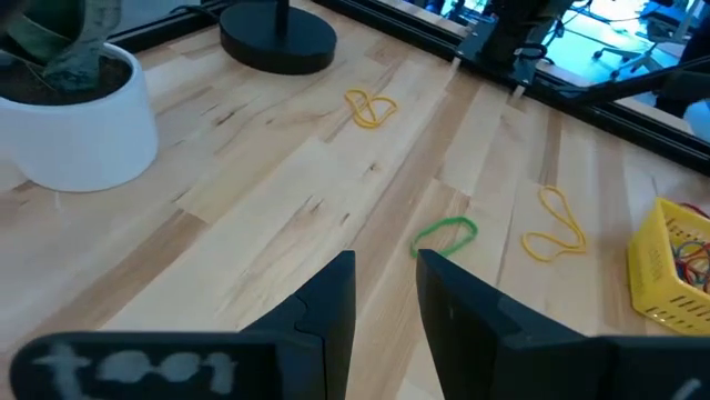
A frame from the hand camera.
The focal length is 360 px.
So is the white plant pot at pixel (80,148) left of the fingers, or right of them?

left

So is the shallow yellow plastic bin at pixel (673,303) left of the fingers, or right of them?

right

Distance from the jaw tips to the shallow yellow plastic bin at pixel (673,303) along the approach axis, in cm?

15 centimeters

What's the vertical misalignment between the gripper heading and the shallow yellow plastic bin at pixel (673,303), seen in the wrist cam, in cm?

down 12 centimeters

Given the gripper's current pointing direction, how far ahead of the fingertips is the white plant pot at pixel (80,148), in cm?

15 centimeters

